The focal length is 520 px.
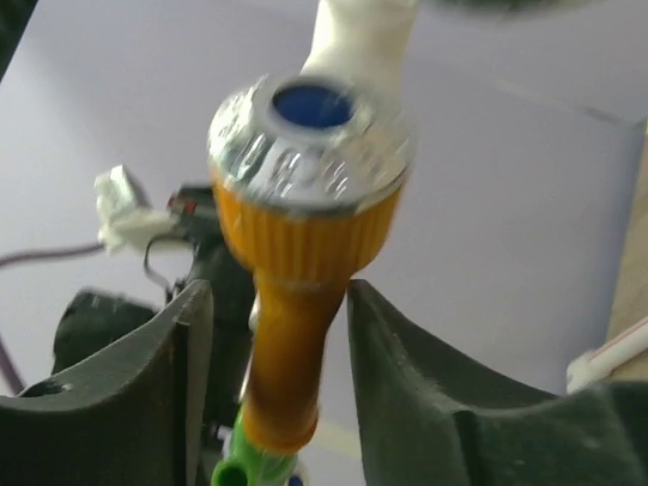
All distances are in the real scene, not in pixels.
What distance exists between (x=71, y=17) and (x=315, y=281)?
0.842m

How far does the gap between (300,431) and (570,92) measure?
0.760 meters

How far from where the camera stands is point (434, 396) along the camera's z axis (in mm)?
72

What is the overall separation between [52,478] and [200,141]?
0.710 meters

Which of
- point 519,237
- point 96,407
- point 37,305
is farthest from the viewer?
point 519,237

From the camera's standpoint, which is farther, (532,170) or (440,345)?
(532,170)

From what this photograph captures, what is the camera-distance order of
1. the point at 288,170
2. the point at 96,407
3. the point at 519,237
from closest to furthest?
the point at 96,407
the point at 288,170
the point at 519,237

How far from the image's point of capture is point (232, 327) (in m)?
0.327

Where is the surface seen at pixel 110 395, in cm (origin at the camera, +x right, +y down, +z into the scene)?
(-2.9, 2.1, 6.8)

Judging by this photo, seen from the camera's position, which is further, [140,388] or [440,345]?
[440,345]

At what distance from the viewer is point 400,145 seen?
0.100 metres

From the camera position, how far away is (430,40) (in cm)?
73.7

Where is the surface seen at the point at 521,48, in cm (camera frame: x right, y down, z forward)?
(25.9, -25.7, 69.9)

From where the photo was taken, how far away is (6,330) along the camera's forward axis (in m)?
0.642

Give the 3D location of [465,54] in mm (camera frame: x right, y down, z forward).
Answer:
(197, -265, 741)

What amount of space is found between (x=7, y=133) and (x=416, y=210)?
23.20 inches

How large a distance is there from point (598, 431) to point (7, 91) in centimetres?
87.4

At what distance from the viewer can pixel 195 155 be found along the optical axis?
72.1cm

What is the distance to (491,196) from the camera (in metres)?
0.735

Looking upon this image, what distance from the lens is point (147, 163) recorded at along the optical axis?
0.714 m

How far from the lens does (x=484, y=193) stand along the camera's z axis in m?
0.735

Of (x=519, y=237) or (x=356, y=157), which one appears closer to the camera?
(x=356, y=157)
